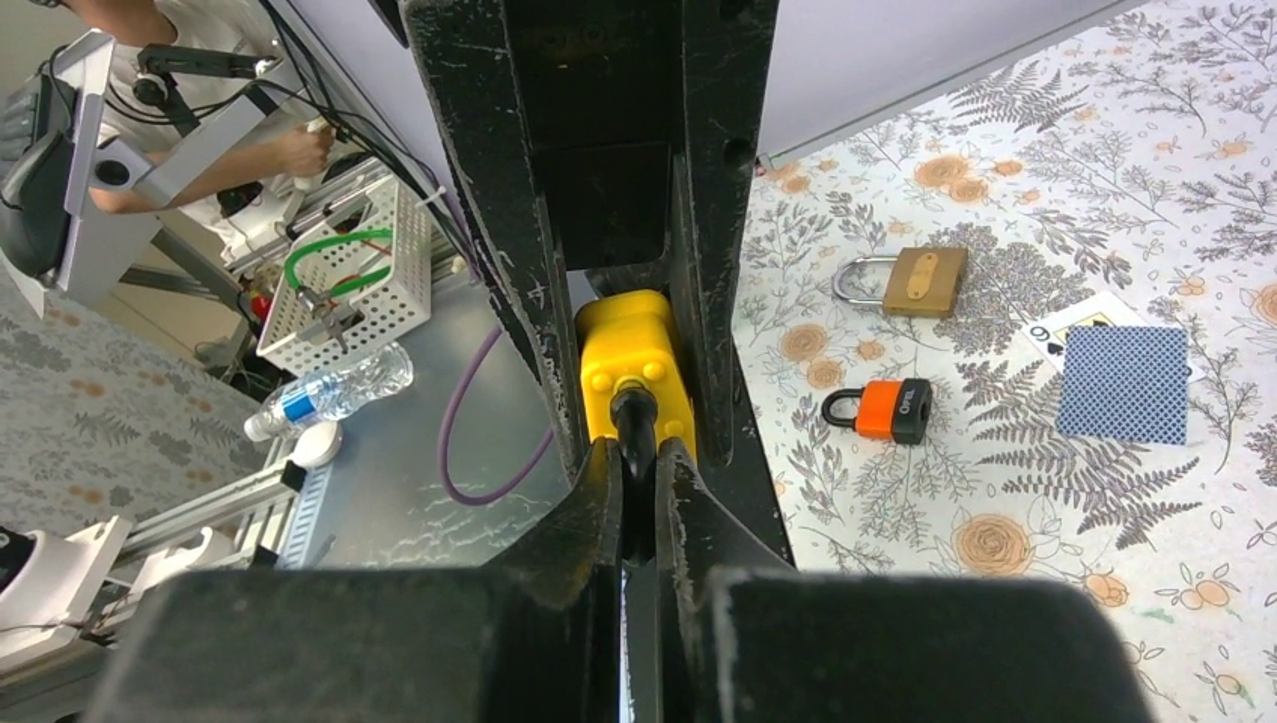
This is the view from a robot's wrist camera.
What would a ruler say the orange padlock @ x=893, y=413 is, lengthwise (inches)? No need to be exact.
3
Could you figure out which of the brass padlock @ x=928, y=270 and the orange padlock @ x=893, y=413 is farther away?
brass padlock
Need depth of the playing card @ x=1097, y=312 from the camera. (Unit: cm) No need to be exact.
44
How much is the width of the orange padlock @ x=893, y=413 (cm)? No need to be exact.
4
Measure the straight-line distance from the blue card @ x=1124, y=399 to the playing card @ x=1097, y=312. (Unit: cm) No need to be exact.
7
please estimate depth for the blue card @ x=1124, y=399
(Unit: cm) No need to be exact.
39
